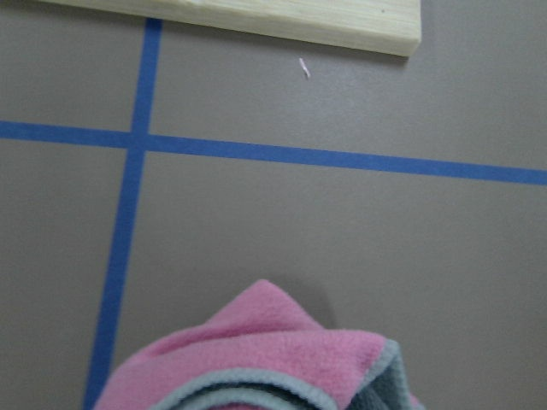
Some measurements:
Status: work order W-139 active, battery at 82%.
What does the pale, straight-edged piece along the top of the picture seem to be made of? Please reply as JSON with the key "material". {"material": "wood"}
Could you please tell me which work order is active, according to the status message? The active work order is W-139.
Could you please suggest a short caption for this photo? Pink cloth on a taped grey surface
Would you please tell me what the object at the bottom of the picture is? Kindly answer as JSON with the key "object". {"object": "cloth"}
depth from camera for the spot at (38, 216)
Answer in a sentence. The photo places the spot at (38, 216) at a depth of 204 millimetres.
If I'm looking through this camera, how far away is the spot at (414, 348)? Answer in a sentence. The range from the camera to the spot at (414, 348) is 213 millimetres.
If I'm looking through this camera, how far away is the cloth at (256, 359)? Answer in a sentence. From the lens, the cloth at (256, 359) is about 154 millimetres away.
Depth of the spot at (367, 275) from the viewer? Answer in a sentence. The z-distance from the camera to the spot at (367, 275) is 220 millimetres.
